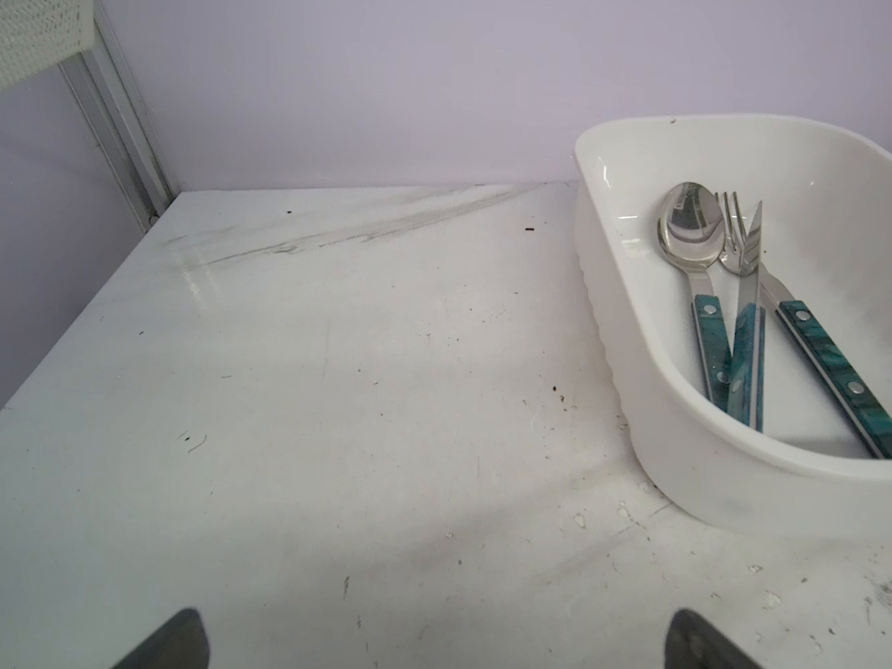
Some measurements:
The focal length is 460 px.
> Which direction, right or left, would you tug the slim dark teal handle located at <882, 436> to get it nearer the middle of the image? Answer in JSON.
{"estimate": "left"}
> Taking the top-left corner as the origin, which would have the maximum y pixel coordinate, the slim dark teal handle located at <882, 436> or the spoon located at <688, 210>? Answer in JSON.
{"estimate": "the slim dark teal handle"}
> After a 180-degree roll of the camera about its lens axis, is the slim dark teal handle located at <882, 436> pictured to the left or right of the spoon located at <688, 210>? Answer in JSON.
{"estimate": "left"}
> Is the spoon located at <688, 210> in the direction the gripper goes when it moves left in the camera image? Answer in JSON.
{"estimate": "no"}
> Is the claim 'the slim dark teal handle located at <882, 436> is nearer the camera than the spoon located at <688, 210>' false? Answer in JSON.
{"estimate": "no"}
